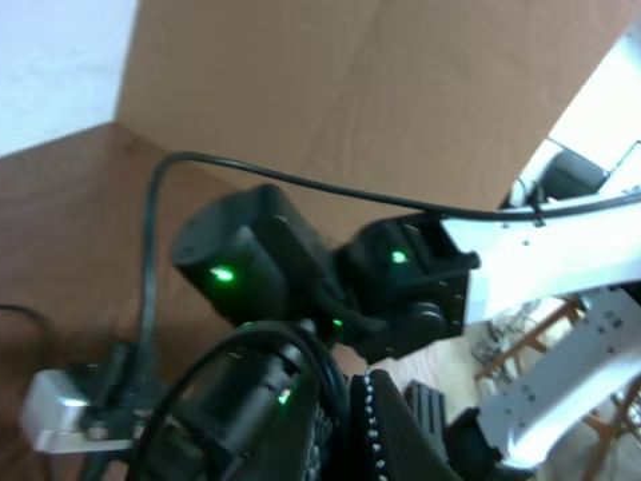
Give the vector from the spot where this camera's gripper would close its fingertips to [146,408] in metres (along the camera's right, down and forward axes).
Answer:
(-0.086, 0.045, 0.112)

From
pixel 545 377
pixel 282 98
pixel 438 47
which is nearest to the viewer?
pixel 545 377

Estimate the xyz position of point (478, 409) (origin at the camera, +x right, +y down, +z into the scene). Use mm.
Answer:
(165, 176, 439)

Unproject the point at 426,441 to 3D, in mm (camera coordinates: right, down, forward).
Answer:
(16, 30, 64)

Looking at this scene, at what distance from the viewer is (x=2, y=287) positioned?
0.524 meters

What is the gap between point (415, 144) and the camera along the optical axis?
2.786 feet

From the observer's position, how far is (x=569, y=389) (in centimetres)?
36.8

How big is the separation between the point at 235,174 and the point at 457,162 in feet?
1.547

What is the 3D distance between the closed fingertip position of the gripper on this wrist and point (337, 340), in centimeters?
17.3

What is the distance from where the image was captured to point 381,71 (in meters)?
0.796

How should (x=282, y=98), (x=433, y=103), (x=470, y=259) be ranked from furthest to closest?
(x=282, y=98)
(x=433, y=103)
(x=470, y=259)

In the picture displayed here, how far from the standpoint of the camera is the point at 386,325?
0.250 meters

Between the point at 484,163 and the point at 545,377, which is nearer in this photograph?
the point at 545,377

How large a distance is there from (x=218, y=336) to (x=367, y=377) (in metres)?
0.551

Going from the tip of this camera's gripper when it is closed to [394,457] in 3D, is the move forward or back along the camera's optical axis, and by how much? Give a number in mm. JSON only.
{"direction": "back", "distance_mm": 35}

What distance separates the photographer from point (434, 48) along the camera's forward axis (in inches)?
29.80

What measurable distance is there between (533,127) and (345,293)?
0.684 m

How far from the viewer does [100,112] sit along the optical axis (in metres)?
0.911

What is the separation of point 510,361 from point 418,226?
2207mm

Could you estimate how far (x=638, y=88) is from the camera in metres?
2.813

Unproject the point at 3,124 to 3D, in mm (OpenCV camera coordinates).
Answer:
(-476, -174, 678)

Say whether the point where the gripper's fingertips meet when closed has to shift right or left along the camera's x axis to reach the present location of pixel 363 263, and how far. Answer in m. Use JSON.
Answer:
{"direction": "right", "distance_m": 0.023}

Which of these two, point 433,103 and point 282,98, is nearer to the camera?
point 433,103

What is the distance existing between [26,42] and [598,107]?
3369 millimetres

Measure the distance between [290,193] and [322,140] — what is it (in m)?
0.141

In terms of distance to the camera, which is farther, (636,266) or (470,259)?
(636,266)

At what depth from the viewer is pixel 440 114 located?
81.0 centimetres
